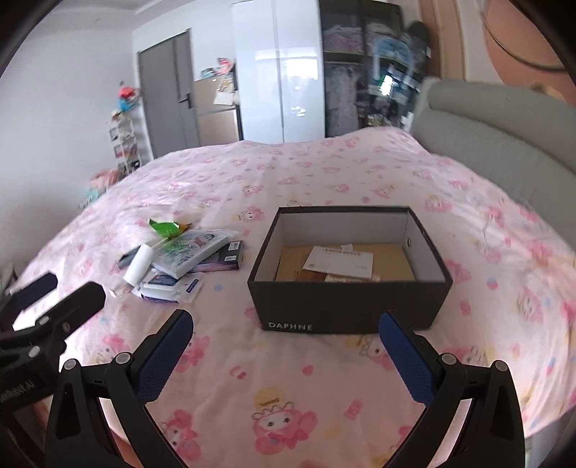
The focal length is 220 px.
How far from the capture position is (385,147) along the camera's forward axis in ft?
2.99

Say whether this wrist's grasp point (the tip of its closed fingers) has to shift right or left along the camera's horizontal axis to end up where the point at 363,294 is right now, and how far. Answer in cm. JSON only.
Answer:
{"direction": "right", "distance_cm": 9.8}

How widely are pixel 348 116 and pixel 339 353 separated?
2000mm

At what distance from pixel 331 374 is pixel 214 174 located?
810 mm

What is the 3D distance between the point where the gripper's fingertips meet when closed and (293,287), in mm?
144

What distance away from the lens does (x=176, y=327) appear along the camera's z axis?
0.276ft

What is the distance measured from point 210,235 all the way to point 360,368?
0.42 meters

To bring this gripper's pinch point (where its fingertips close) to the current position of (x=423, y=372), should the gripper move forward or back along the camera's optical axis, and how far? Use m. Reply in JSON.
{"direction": "back", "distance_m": 0.070}

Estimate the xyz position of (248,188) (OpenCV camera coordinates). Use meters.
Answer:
(-0.124, -0.192, 0.723)

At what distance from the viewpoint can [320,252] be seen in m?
0.48

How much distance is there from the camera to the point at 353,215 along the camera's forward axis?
0.45m

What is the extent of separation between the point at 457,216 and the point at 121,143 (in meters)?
2.97

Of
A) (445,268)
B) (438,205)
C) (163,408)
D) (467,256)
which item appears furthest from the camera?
(438,205)

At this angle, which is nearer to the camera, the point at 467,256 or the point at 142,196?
the point at 467,256

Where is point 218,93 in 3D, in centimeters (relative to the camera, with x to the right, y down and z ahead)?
(-63.4, -145.6, 168.8)

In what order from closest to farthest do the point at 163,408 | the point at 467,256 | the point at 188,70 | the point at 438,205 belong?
the point at 163,408, the point at 467,256, the point at 438,205, the point at 188,70

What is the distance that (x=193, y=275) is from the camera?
0.43 metres

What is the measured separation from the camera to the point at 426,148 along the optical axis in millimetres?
906

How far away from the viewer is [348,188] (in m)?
0.70

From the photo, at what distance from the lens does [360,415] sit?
226 millimetres

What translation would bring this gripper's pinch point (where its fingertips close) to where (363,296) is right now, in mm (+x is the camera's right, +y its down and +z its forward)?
(99, 28, 136)

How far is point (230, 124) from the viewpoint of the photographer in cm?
192.2

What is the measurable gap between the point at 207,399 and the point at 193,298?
0.20 metres

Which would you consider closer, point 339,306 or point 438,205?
point 339,306

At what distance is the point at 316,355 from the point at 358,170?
0.70m

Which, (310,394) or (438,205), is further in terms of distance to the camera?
(438,205)

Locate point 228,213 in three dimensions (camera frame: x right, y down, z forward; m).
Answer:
(-0.163, -0.093, 0.616)
